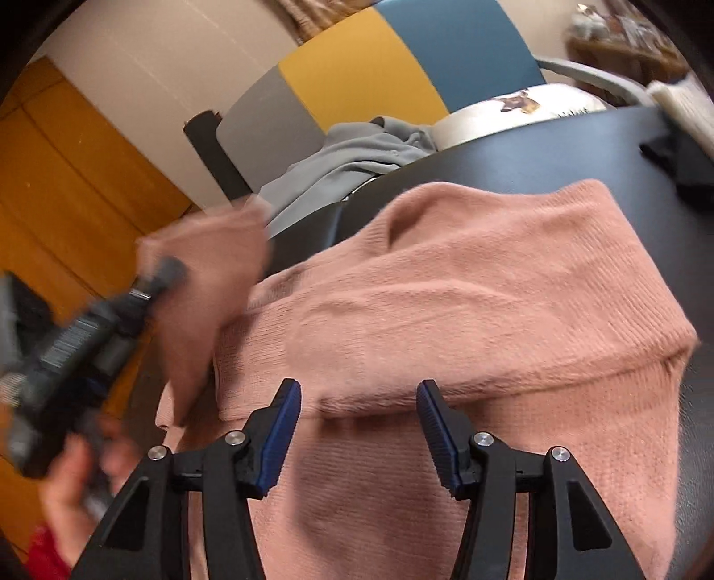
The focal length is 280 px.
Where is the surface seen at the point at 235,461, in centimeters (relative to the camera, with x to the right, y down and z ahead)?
(-3.4, 4.2, 6.5)

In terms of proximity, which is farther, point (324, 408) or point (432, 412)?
point (324, 408)

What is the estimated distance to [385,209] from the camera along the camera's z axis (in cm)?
22.7

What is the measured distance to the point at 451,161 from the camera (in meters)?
0.297

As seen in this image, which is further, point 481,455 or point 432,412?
point 432,412

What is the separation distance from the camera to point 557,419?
0.318 feet

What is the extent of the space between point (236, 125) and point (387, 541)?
115.8cm

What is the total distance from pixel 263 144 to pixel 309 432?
98.7cm

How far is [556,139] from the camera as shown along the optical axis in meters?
0.211

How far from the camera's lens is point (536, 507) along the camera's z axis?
53 millimetres

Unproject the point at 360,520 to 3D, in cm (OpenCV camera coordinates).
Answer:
(0.4, 11.5, 12.1)

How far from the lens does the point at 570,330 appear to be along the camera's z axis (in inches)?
4.31

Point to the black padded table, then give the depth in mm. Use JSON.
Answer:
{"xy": [558, 147], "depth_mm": 203}

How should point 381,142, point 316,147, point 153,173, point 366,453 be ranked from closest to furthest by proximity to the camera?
1. point 366,453
2. point 381,142
3. point 316,147
4. point 153,173

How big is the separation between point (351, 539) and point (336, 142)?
0.851 metres

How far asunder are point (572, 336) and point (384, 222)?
17.2cm

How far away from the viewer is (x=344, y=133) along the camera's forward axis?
676mm

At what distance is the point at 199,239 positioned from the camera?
19.2 centimetres
